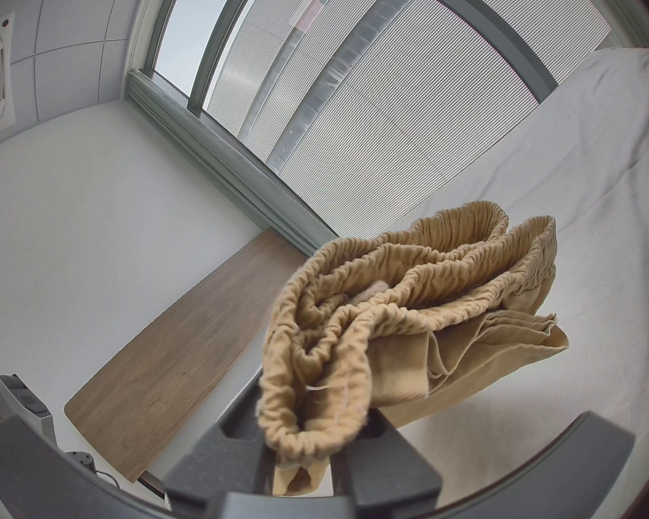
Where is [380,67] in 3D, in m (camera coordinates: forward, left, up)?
(0.756, -0.296, 0.908)

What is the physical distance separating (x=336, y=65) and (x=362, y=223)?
894mm

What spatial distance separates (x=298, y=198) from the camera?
4.362 ft

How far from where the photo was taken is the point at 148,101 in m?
1.05

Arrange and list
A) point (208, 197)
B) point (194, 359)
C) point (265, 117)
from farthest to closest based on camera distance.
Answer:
point (208, 197)
point (265, 117)
point (194, 359)

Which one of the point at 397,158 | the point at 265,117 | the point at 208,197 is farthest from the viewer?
the point at 208,197

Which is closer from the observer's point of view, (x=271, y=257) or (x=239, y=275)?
(x=239, y=275)

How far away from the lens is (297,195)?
133.0 cm

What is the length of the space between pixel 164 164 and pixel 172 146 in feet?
0.85

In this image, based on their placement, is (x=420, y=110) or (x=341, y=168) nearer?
(x=420, y=110)

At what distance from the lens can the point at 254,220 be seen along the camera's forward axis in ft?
4.53

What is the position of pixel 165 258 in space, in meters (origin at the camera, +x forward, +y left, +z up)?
(0.907, 0.833, 0.001)

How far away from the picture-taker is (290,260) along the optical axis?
4.348 feet

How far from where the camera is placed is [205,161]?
3.982ft

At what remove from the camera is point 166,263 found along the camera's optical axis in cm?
89.9

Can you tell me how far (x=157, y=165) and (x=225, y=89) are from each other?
0.73 m

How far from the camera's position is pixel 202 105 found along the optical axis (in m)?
1.20

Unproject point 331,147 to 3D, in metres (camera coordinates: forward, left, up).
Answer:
(1.077, -0.047, 0.624)

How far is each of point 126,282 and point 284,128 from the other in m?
1.22

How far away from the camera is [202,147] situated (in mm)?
1161

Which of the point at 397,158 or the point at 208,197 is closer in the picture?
the point at 397,158

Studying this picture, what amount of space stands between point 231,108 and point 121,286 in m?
1.32

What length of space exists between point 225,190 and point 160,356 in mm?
1122
